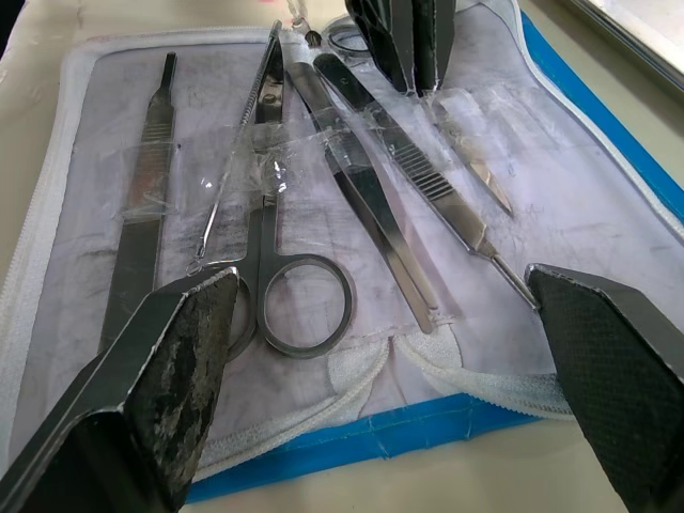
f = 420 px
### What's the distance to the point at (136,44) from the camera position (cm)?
Roughly 16.4 centimeters.

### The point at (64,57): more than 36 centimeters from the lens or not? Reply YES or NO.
NO.

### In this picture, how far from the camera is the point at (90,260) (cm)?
Roughly 10.4 centimeters.

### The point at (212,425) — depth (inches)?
Roughly 3.2 inches.

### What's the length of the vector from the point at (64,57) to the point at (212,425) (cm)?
Roughly 15.9 centimeters.

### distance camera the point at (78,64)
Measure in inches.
Roughly 6.3 inches.

